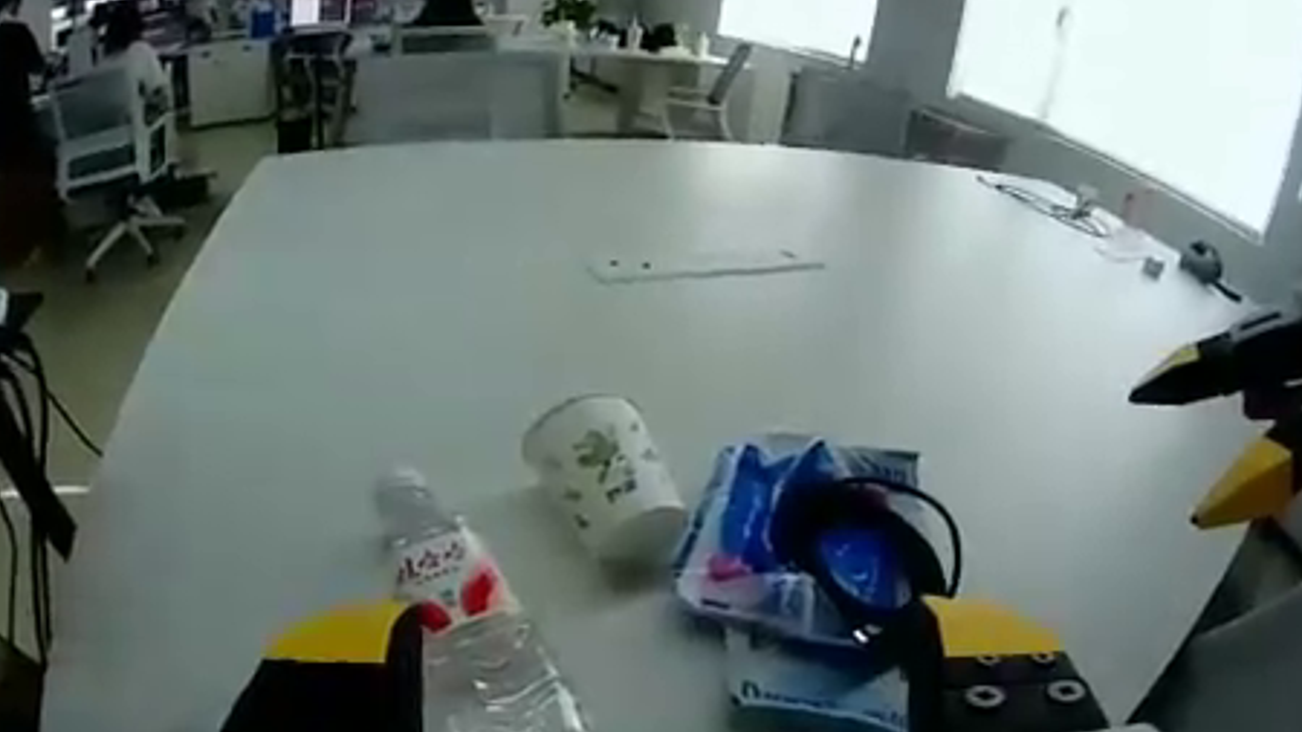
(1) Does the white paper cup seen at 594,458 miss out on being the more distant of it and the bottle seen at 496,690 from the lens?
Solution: no
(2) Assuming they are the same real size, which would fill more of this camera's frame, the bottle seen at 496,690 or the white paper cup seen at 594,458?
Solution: the bottle
